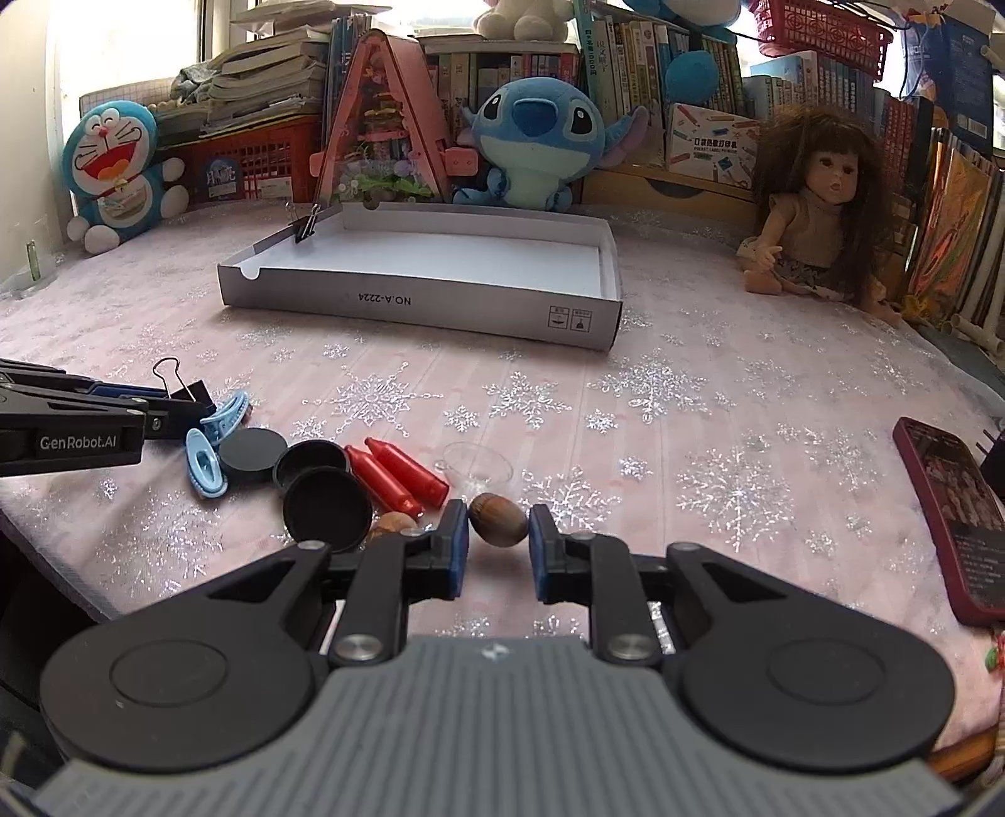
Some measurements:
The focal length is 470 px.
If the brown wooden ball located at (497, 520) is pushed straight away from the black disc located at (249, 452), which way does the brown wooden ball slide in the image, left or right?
Right.
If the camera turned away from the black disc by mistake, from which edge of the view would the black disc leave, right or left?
Left.
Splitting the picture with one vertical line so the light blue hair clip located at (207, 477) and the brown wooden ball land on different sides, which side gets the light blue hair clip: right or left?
Left.
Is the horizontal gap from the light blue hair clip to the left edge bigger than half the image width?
No.
